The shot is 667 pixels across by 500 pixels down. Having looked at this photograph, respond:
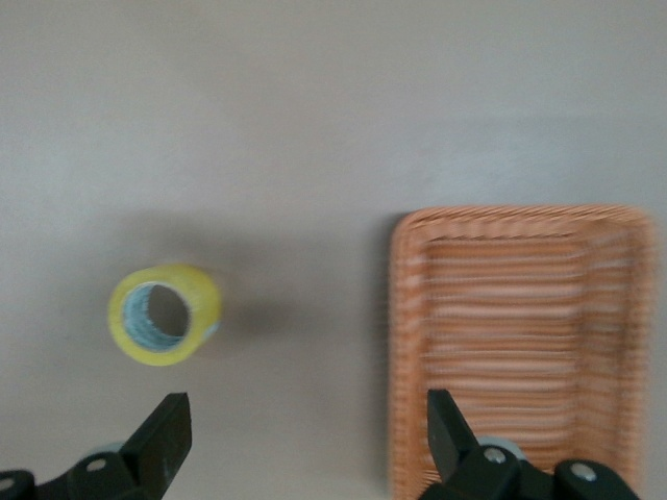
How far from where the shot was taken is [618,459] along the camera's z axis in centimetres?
41.2

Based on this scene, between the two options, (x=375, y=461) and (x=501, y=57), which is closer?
(x=501, y=57)

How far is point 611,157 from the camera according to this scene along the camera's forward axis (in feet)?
1.401

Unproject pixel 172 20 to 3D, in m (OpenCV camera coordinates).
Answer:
(-0.180, -0.256, 0.441)

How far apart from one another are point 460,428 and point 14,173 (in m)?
0.564

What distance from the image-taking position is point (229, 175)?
0.457m

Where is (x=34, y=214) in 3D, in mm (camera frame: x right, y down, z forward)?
(-359, -45, 475)

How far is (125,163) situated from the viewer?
46.3 centimetres

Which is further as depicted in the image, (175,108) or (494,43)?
(175,108)

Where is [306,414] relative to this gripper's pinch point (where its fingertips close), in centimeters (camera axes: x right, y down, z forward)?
(-2.4, 13.5, 31.7)

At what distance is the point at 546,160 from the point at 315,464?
1.442 ft

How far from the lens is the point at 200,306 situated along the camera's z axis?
1.423 ft

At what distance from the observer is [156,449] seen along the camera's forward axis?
121 millimetres

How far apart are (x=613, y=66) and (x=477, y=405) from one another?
0.395m

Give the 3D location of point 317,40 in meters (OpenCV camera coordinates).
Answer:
(-0.020, -0.229, 0.433)

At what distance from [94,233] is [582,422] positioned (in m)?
0.601

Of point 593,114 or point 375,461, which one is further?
point 375,461

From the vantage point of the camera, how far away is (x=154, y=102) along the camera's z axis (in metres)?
0.452

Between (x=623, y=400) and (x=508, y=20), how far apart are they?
407mm

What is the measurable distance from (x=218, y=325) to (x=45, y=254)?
226 millimetres

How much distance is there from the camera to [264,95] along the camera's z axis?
1.456 feet

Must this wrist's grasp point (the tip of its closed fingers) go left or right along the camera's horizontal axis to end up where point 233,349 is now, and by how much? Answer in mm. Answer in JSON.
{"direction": "left", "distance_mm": 111}

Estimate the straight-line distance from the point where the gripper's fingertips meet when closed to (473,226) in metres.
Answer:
0.310

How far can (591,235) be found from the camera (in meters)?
0.414

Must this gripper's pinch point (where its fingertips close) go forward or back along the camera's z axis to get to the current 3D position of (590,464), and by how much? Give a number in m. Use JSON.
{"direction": "back", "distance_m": 0.067}
